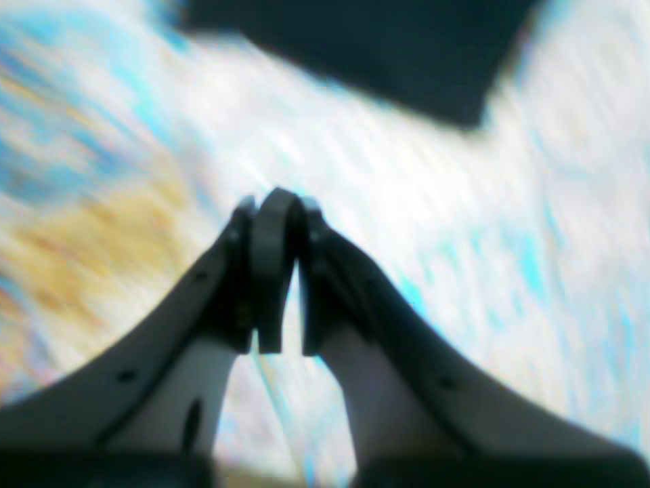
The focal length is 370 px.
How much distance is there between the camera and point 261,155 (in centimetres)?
18.0

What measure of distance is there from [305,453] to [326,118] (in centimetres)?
19.3

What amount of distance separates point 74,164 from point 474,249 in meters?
0.21

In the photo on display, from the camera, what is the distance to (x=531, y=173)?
0.719ft

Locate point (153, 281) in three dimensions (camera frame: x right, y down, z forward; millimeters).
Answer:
(-87, 19, 179)

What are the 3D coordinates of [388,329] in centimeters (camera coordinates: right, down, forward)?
(1.1, 1.6, 7.0)

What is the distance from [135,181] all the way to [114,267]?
1.73 inches

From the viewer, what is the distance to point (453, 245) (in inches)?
8.56

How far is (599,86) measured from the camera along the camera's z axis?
219 millimetres

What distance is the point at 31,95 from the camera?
150 mm

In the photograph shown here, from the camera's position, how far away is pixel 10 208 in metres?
0.16

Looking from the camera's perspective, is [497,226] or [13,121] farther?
[497,226]

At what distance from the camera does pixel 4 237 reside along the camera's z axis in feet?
0.52

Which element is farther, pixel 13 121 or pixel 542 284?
pixel 542 284

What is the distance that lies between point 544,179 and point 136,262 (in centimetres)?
22.5

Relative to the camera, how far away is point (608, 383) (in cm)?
26.9

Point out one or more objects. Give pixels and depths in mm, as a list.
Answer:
- shirt (364, 53): 184 mm
